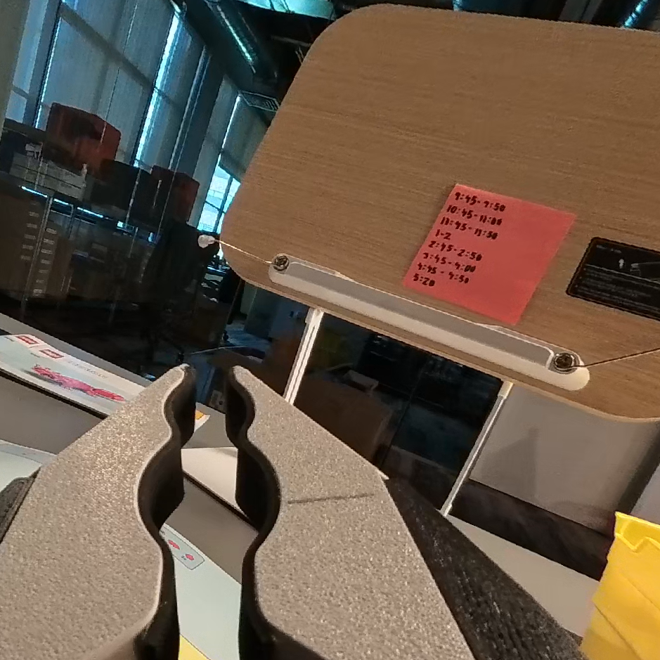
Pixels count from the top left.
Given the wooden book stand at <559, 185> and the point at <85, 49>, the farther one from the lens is the point at <85, 49>.
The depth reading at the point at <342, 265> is 428 millimeters.
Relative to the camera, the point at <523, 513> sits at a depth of 3657 millimeters.
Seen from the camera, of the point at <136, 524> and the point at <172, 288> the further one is the point at <172, 288>.
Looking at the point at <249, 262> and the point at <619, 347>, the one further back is the point at <249, 262>.
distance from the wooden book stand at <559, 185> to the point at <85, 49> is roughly 4985 millimeters
